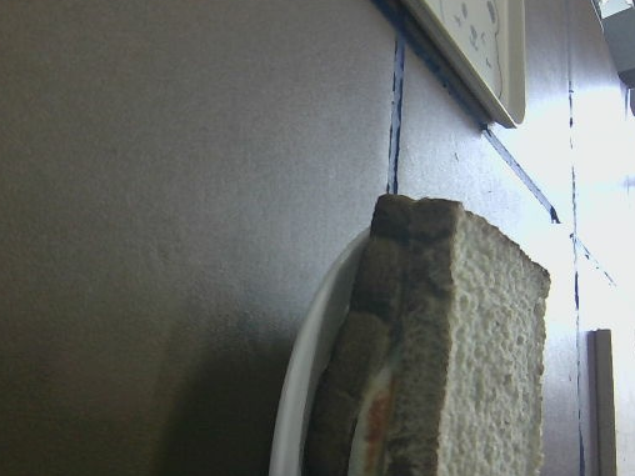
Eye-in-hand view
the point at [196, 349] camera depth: 173 mm.
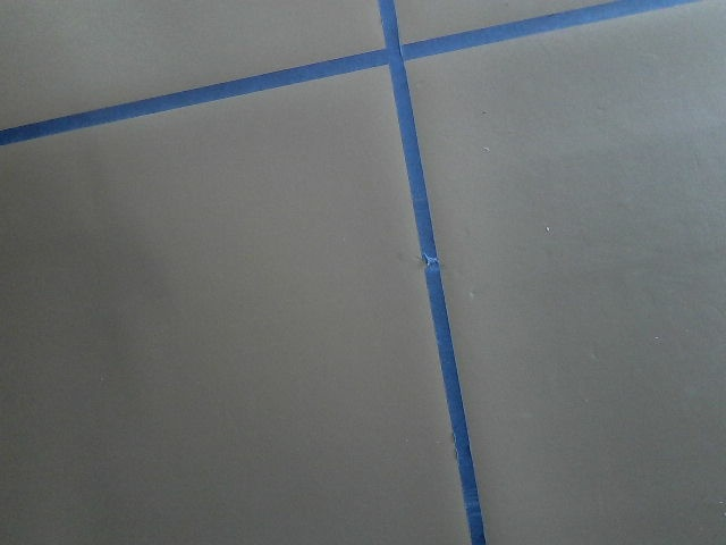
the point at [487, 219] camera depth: 332 mm.
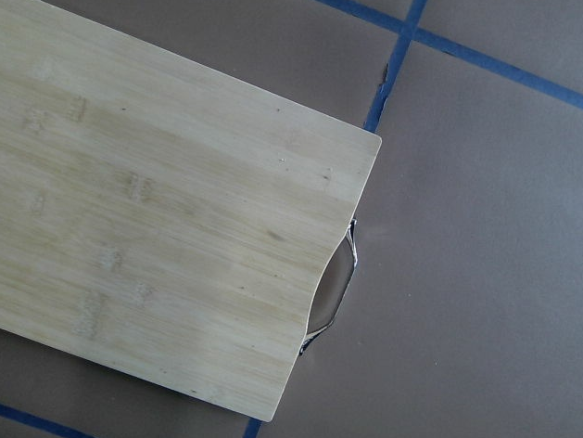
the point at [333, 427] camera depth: 354 mm.
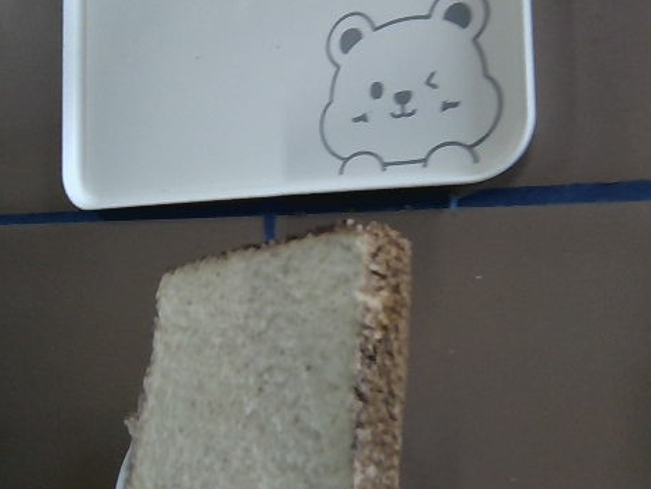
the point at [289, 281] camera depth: 180 mm.
